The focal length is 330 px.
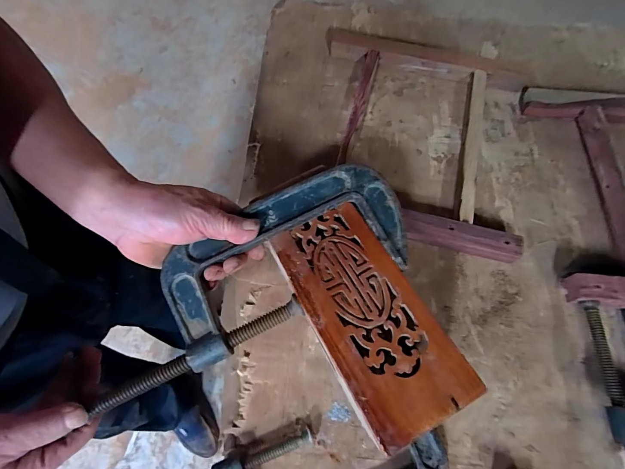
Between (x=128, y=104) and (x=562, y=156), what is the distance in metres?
1.679

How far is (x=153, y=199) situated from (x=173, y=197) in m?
0.016

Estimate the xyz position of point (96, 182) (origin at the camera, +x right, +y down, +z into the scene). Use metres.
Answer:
(-0.176, -0.042, 0.267)

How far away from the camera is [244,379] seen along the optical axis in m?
0.403

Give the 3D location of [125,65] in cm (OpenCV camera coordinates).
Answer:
(-92.5, -83.3, 162.2)

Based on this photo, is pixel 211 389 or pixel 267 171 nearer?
pixel 267 171

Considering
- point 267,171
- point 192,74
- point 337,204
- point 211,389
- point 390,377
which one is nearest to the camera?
point 390,377

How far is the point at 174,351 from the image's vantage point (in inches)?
42.42

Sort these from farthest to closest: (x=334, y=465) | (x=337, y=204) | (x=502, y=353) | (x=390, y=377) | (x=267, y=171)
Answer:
(x=267, y=171)
(x=502, y=353)
(x=334, y=465)
(x=337, y=204)
(x=390, y=377)

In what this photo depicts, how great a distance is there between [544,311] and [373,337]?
0.292 m

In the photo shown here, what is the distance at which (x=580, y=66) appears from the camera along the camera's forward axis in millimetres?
593

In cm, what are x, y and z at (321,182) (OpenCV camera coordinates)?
(0.9, -5.2, 33.2)

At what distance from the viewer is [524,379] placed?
0.399 m

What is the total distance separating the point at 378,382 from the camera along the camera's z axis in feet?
0.860

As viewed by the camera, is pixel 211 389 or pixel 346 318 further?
pixel 211 389

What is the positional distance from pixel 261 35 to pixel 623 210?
5.434 feet

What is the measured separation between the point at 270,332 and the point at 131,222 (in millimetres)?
222

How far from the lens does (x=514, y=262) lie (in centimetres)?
44.9

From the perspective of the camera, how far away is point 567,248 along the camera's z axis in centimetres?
46.0

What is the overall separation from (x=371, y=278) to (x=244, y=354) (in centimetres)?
20.8

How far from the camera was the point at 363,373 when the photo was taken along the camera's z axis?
26.6 centimetres

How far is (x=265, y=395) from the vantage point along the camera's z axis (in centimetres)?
39.1
